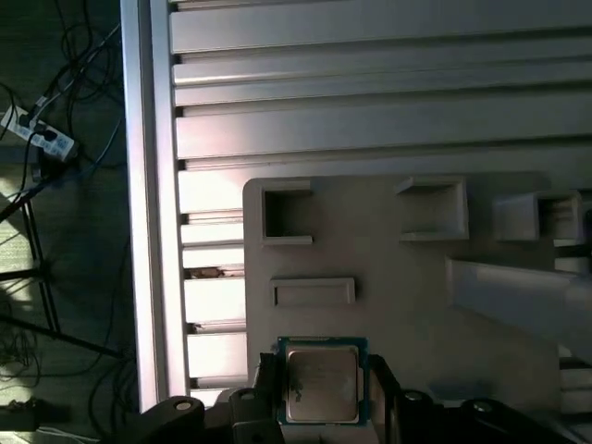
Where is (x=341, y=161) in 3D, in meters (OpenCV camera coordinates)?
(0.033, -0.047, 0.265)

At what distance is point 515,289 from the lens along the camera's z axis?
172mm

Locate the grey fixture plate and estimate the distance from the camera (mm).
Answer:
(397, 296), 254 mm

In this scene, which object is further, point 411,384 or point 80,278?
point 80,278

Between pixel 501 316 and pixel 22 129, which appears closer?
pixel 501 316

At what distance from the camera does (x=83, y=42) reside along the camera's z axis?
1125mm

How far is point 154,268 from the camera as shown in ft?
0.871

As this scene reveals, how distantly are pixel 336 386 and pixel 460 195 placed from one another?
0.137 meters

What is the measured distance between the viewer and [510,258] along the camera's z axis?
0.254 m

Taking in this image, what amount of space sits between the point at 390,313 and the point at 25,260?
1.245m

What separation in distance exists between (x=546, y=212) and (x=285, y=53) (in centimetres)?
21.0

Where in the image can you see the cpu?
(321,382)

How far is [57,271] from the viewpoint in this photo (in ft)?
3.647

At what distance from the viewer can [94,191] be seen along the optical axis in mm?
1114

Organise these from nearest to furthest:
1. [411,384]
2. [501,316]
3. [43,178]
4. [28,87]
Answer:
1. [501,316]
2. [411,384]
3. [43,178]
4. [28,87]

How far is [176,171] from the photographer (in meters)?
0.266

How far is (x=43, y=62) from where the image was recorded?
1126mm

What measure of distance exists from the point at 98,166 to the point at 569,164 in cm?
118.2

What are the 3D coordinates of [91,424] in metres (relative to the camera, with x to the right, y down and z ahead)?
(-0.627, 0.603, 1.106)
